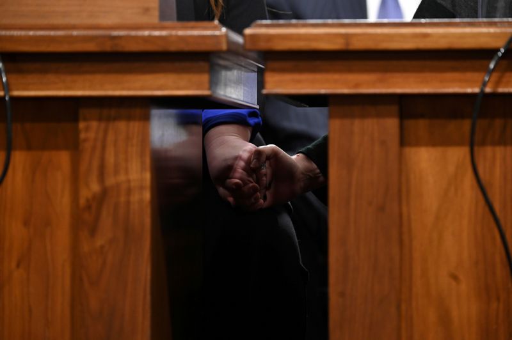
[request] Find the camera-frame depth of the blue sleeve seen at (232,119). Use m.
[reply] That's 2.249 m.
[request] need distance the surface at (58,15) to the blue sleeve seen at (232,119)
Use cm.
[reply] I get 69.7 cm.
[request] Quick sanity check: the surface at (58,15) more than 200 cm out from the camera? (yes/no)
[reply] No.
